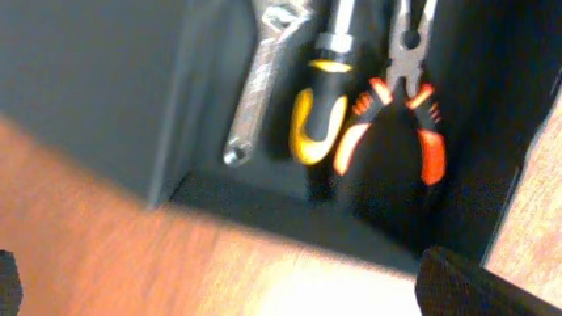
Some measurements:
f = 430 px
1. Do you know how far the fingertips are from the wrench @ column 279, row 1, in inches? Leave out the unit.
9.0
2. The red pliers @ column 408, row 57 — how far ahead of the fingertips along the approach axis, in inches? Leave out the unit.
7.3
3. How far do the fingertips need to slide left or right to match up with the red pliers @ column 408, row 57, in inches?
right 4.6
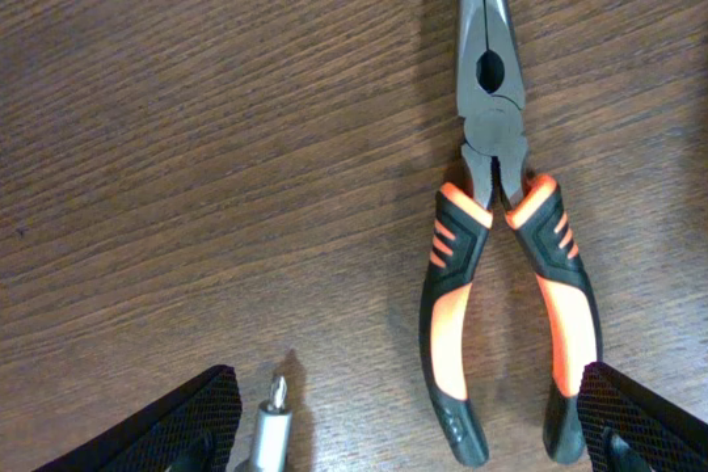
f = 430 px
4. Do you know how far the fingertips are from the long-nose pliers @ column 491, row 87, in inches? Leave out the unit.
3.2
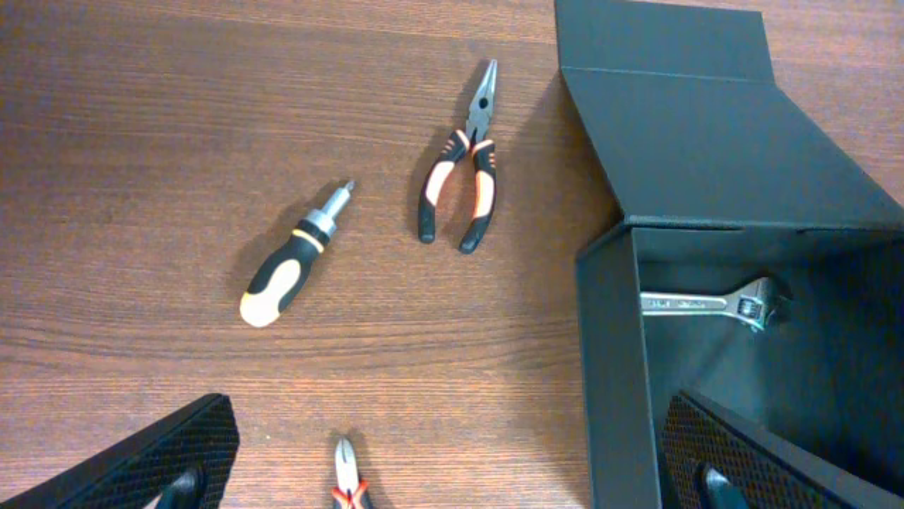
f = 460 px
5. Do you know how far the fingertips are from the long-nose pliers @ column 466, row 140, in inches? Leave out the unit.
11.0
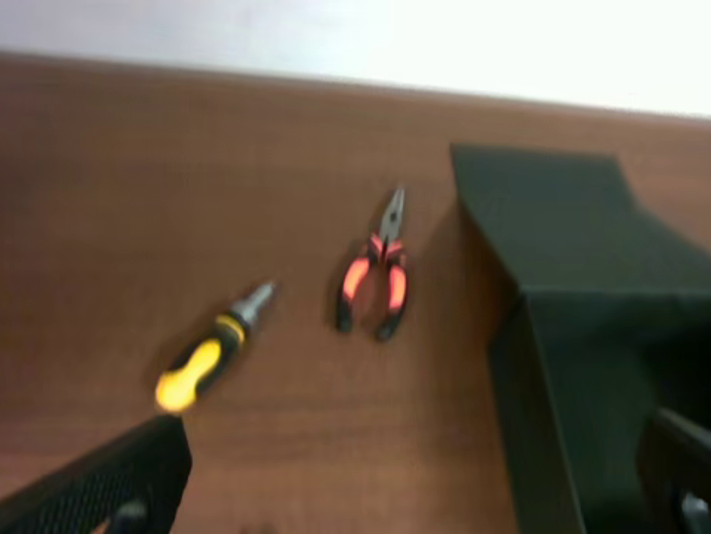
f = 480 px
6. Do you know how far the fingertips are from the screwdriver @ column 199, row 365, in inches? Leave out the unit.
10.1
